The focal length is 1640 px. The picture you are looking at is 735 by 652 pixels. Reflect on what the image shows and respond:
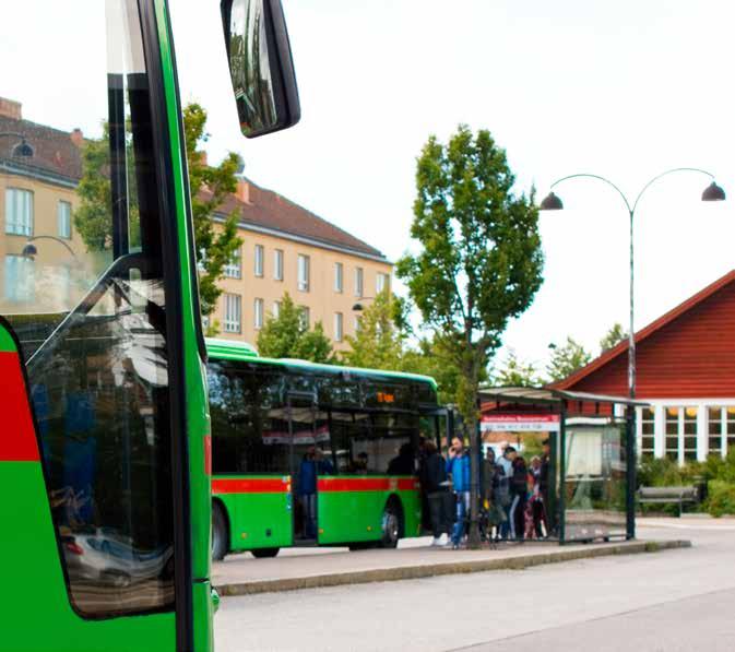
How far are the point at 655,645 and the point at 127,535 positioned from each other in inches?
341

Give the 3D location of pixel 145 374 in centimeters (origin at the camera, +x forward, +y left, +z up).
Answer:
(468, 63, -14)

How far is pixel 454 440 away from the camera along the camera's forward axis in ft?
91.8

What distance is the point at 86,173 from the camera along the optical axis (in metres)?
4.69

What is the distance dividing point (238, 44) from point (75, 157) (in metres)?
0.63

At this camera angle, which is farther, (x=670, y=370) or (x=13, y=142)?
(x=670, y=370)

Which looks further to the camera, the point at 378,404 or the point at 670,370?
the point at 670,370

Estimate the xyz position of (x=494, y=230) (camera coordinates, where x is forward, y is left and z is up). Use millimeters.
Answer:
(29219, -2251, 1688)

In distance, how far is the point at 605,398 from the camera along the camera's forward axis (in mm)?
29297

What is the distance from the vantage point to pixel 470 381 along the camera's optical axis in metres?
28.9

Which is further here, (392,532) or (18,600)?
(392,532)

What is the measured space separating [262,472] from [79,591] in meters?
20.0

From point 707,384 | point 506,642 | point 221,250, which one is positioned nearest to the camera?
point 506,642

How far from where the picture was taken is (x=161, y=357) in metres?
4.74

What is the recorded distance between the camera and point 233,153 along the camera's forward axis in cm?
2539

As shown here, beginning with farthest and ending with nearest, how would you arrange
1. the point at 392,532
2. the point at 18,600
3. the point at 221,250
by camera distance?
the point at 392,532
the point at 221,250
the point at 18,600

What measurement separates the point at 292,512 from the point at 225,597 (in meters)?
7.43

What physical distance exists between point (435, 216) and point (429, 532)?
561cm

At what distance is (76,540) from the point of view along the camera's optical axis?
4434mm

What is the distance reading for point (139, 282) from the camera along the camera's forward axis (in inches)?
187

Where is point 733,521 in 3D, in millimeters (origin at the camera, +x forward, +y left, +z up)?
(43938, -9776, -5223)

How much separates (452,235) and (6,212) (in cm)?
2517

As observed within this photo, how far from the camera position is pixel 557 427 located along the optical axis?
2702 cm
